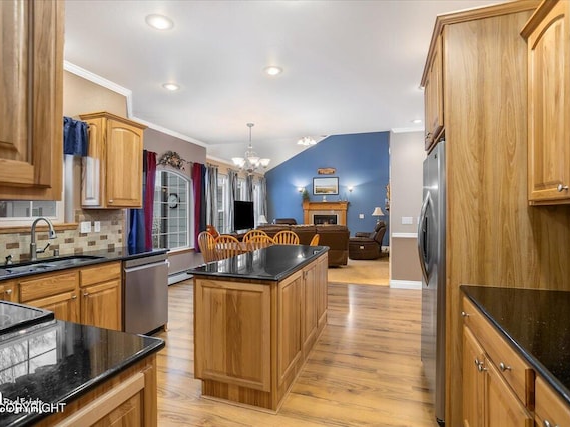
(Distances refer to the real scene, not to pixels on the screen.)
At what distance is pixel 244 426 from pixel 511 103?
2.37m

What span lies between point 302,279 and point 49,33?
2.27 meters

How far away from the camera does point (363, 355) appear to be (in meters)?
3.05

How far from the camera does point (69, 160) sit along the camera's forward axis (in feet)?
10.7

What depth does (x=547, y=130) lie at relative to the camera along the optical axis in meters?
1.56

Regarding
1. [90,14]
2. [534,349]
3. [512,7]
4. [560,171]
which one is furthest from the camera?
[90,14]

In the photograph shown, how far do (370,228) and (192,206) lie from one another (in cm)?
681

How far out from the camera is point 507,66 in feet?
5.84

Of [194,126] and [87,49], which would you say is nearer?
[87,49]

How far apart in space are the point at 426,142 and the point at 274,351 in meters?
1.92

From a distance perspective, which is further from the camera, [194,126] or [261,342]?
[194,126]

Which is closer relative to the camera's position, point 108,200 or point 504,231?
point 504,231

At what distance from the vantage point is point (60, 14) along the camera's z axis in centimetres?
77

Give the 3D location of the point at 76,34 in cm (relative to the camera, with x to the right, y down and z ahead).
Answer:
(-167, -143, 262)

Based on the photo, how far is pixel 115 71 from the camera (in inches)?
131

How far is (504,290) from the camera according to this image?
1.78 m

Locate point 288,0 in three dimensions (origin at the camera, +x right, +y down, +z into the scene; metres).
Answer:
(0.02, -1.42, 2.21)

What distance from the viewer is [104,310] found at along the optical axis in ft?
9.33

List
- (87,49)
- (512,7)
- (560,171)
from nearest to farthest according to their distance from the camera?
1. (560,171)
2. (512,7)
3. (87,49)

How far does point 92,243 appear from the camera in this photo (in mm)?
3480

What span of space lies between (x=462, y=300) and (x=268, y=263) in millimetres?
1374

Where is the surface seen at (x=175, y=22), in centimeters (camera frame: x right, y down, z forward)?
(-82, -142, 246)

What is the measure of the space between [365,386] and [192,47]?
10.1ft
